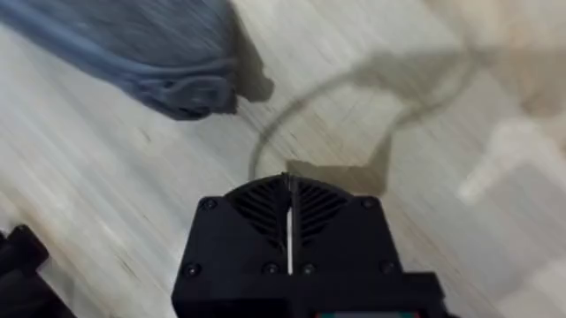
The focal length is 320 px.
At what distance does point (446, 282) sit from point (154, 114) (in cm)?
25.7

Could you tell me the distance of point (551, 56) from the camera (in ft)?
0.583

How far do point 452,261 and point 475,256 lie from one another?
0.015 meters

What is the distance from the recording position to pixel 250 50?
22.6 cm

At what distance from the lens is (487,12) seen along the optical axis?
180mm

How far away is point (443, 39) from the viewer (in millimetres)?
190

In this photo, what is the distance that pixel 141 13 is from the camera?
18.7 centimetres

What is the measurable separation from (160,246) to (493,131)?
11.17 inches

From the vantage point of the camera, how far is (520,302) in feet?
0.726

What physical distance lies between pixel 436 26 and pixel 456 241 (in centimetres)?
14.2

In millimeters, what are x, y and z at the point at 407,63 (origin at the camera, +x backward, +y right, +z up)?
(-200, 74, 57)

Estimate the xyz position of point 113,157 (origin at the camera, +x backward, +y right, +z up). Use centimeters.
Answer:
(-29.0, -15.5, -0.3)

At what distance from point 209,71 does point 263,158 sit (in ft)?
0.258

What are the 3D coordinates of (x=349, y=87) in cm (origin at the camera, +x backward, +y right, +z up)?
(-21.4, 4.2, 4.4)

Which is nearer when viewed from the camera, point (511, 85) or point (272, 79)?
point (511, 85)

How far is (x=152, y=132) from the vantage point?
27.0 cm

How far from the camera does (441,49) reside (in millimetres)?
192

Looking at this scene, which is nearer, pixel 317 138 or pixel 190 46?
pixel 190 46

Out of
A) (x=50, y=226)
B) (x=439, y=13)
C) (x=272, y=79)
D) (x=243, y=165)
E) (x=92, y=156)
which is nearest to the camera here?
(x=439, y=13)

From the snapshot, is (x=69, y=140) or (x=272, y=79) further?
(x=69, y=140)

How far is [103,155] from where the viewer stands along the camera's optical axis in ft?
0.958

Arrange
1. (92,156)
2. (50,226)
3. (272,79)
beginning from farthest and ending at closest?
(50,226) → (92,156) → (272,79)

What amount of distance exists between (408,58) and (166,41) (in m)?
0.145
